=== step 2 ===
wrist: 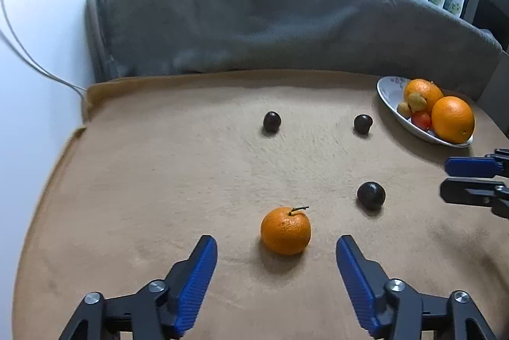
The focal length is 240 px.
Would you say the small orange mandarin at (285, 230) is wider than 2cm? yep
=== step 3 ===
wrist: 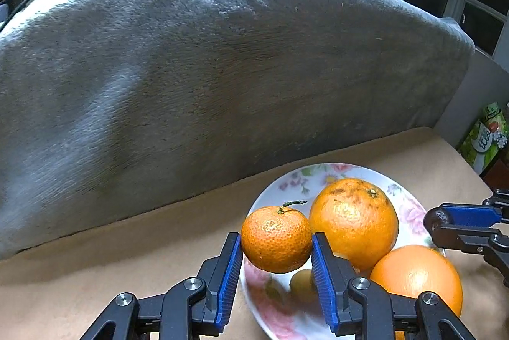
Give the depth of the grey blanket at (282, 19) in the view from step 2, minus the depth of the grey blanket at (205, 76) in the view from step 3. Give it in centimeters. 15.7cm
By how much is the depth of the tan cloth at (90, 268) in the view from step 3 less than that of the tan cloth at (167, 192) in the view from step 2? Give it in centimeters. 6.0cm
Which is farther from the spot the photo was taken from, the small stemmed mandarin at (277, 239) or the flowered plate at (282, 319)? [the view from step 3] the flowered plate
